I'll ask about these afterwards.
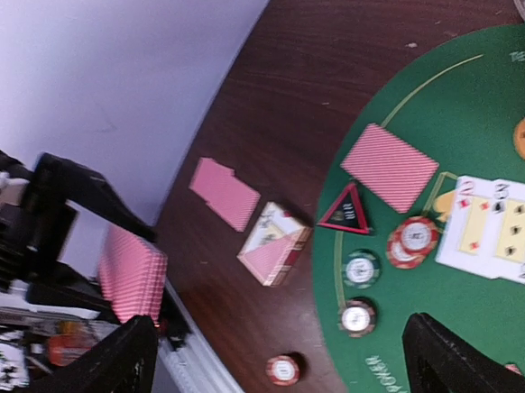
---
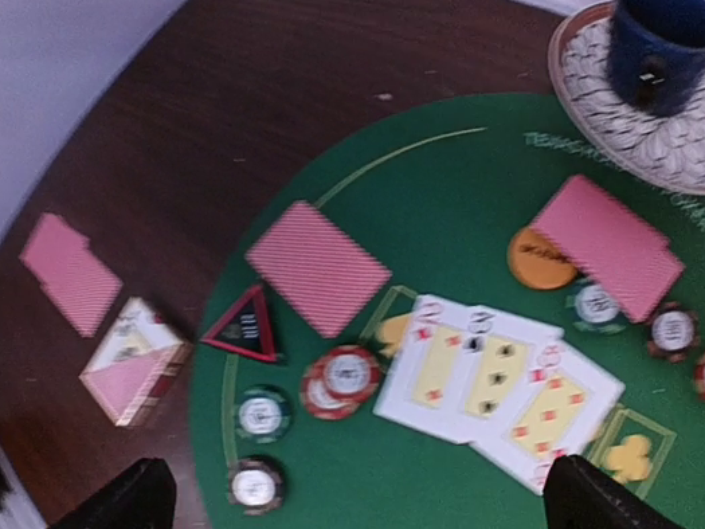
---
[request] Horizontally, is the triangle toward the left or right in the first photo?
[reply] right
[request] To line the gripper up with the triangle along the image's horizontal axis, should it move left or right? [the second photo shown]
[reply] left
